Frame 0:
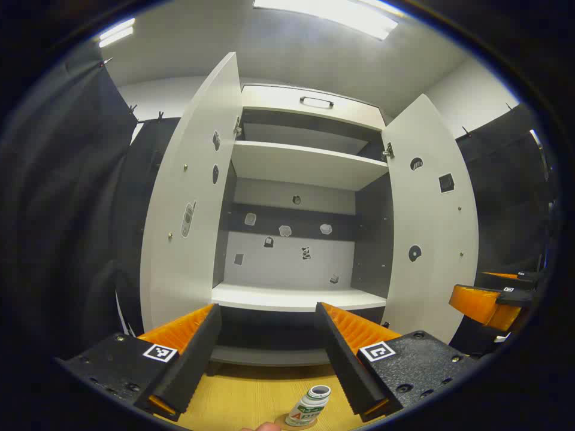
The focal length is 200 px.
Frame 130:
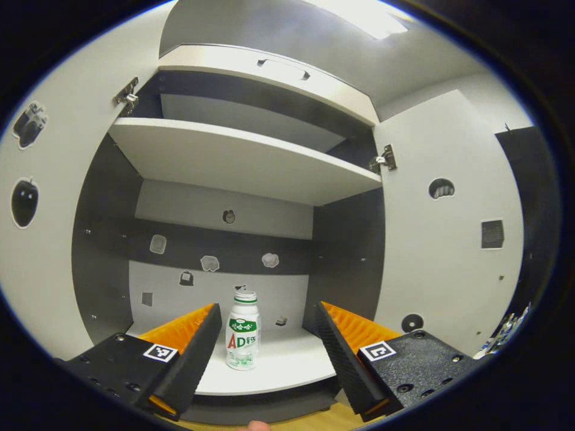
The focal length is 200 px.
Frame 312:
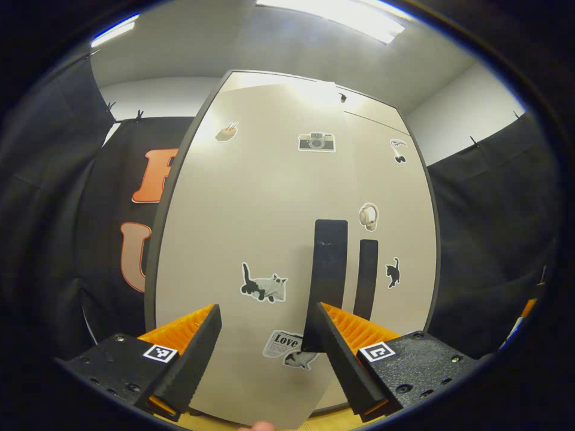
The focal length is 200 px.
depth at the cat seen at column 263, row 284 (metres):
0.226
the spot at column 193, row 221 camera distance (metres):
0.230
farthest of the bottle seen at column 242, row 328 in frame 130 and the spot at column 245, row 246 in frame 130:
spot at column 245, row 246 in frame 130
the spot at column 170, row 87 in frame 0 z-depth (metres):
1.316
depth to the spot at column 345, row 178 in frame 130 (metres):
0.358
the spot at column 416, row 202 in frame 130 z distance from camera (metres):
0.277
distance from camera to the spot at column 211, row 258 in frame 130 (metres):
0.451
